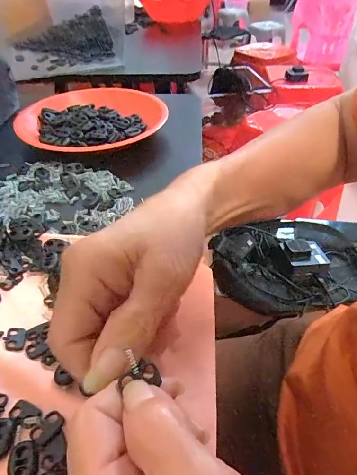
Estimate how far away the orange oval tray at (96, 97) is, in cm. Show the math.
Edge pixels: (13, 130), (168, 111)
Physical size ≈ 21.1 cm
Apparent size = √((168 − 13)² + (130 − 111)²) = 156 px
Focal length ≈ 340 px
Depth = focal length × physical size ÷ apparent size = 340 × 21.1 ÷ 156 = 46.0 cm
